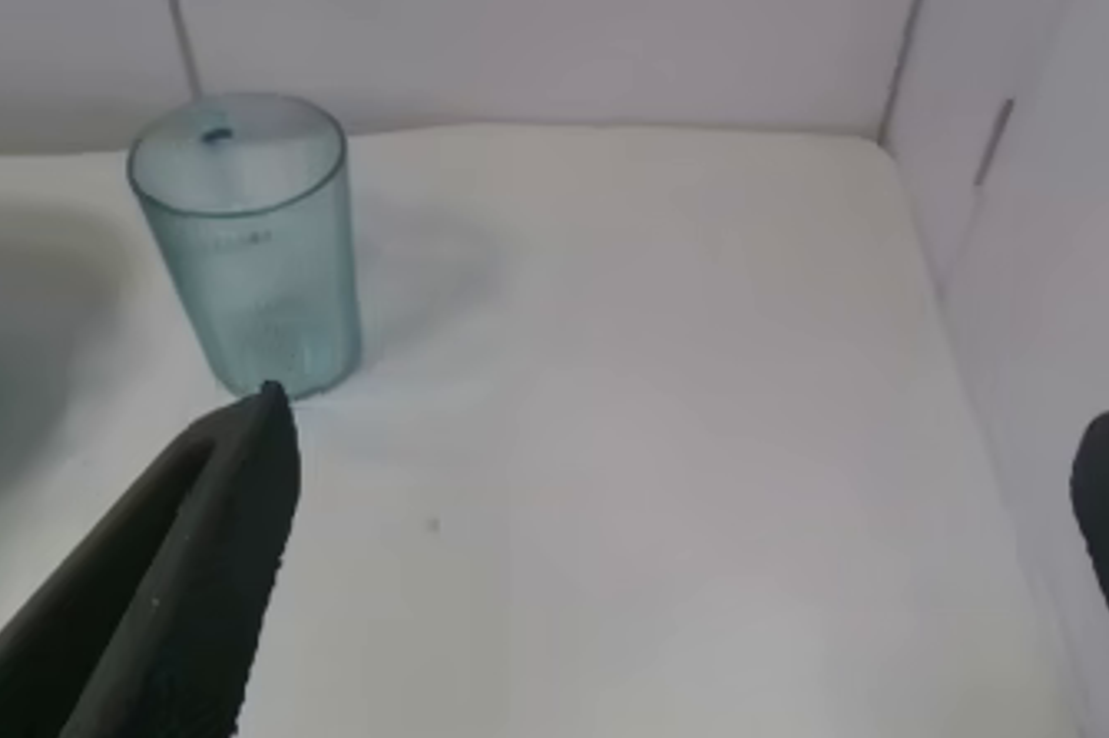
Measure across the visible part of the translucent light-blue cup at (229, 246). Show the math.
Physical size ≈ 7.2 cm
Edge pixels: (162, 252), (350, 238)
Apparent size = √((350 − 162)² + (252 − 238)²) = 189 px
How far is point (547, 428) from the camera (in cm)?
47.9
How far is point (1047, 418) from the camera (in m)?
0.428
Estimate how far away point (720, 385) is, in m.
0.500
